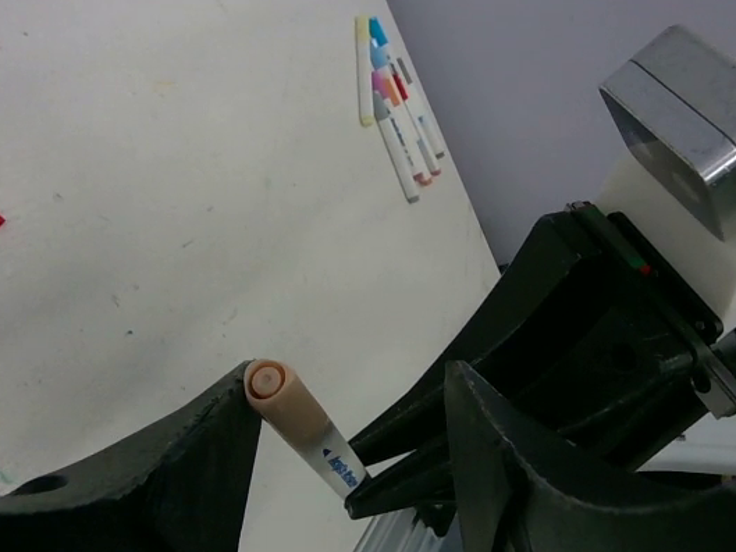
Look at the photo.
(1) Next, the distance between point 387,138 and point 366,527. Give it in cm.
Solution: 37.3 centimetres
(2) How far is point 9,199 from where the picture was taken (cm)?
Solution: 28.8 centimetres
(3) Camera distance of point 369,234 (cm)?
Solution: 52.0 centimetres
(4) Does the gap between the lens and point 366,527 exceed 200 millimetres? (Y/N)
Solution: Y
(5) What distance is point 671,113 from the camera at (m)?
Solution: 0.118 metres
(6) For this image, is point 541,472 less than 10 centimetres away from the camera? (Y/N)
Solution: Y
